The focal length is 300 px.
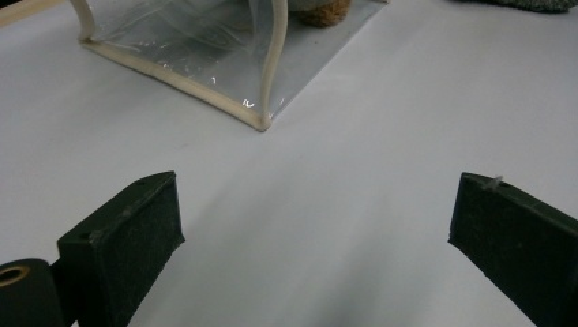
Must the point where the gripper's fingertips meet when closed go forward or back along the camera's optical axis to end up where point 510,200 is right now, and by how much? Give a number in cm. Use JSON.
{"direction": "back", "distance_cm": 4.3}

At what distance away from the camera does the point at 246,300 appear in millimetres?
149

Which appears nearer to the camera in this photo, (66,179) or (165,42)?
(66,179)

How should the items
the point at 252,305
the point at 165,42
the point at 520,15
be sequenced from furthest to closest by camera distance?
the point at 520,15 → the point at 165,42 → the point at 252,305

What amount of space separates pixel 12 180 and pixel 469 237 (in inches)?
9.80

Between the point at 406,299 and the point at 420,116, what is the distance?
0.140m

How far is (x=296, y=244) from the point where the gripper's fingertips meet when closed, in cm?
6.6

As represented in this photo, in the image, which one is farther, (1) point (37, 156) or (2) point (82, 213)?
(1) point (37, 156)

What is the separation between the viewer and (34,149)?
7.96 inches

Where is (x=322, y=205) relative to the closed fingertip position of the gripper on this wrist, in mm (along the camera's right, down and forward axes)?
(11, 18, 70)

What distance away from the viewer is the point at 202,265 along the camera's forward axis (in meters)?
0.159

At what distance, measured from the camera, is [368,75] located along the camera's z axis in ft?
0.855

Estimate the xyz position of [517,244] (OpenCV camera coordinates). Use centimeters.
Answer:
(5.4, 1.9, 7.0)

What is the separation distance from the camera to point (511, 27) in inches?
12.37

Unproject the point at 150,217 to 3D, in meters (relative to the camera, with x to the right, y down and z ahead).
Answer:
(-0.035, 0.014, 0.075)

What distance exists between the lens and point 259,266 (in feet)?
0.522

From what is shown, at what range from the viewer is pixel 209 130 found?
0.217 meters

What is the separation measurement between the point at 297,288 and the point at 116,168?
140 millimetres

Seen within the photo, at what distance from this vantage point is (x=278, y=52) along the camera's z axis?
0.192 meters

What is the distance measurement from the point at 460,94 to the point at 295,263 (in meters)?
0.201

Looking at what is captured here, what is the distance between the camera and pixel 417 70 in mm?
267

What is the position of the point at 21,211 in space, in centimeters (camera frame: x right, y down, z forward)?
(-15.9, 2.9, 17.4)

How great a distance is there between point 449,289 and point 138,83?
0.265m

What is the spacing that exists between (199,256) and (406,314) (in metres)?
0.111

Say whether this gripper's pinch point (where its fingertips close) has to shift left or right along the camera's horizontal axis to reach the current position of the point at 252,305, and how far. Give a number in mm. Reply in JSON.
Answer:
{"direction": "left", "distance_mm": 28}

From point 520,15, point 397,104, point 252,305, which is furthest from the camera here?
point 520,15

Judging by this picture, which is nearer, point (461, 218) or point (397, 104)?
point (461, 218)
